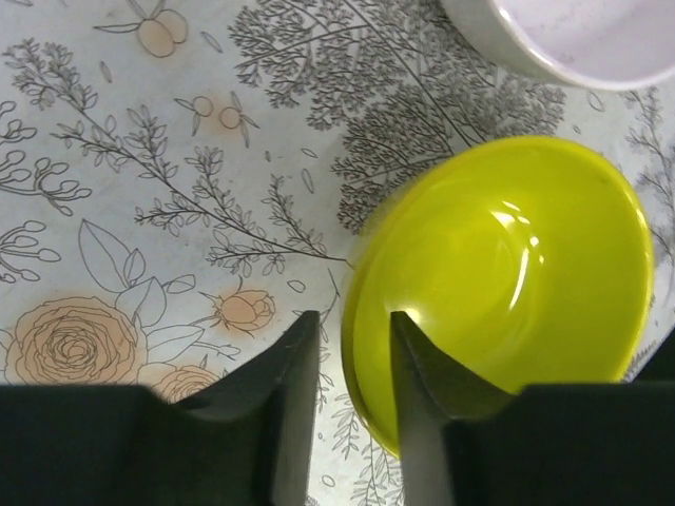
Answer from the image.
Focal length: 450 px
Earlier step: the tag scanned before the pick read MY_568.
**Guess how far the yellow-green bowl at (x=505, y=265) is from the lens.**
~17.4 centimeters

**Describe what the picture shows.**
A dark gripper has its jaws on either side of the rim of a shiny yellow-green bowl on a pale surface printed with flowers and leafy sprigs, with part of a whitish container at the top right.

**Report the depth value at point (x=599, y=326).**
~16.2 centimeters

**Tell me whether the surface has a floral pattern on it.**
Yes, it does.

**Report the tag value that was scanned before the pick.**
The tag scanned before the pick read MY_568.

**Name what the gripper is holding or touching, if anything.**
The rim of the yellow-green bowl, between its jaws.

